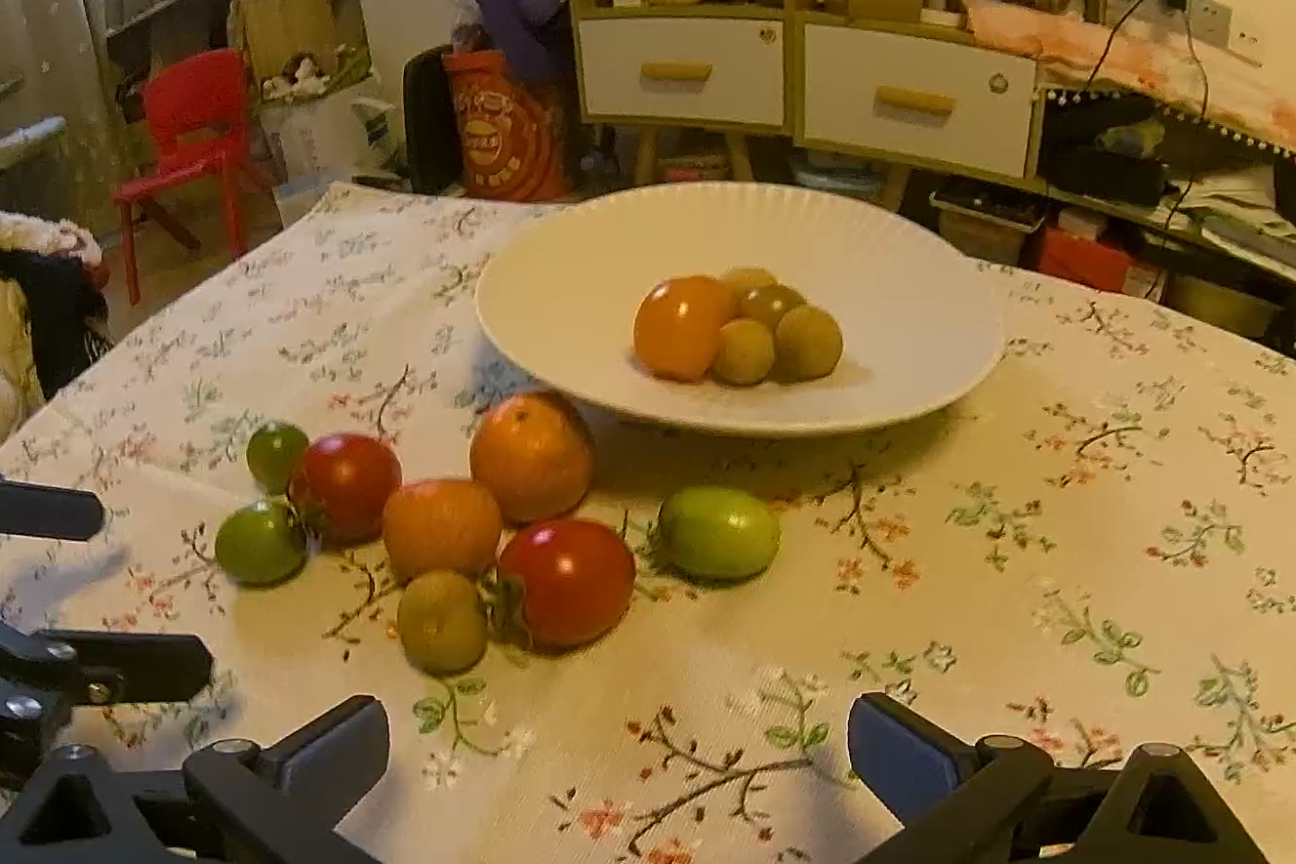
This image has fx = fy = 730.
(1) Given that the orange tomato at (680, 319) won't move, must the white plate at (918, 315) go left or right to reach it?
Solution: Left
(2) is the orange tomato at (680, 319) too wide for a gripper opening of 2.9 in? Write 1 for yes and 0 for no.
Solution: 0
